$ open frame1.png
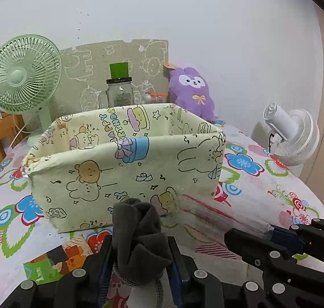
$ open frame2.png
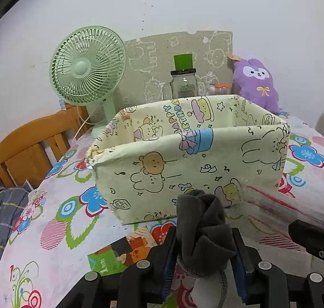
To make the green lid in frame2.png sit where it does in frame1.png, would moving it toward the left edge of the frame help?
Yes
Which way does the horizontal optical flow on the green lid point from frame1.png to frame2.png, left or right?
Right
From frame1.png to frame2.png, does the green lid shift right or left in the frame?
Right
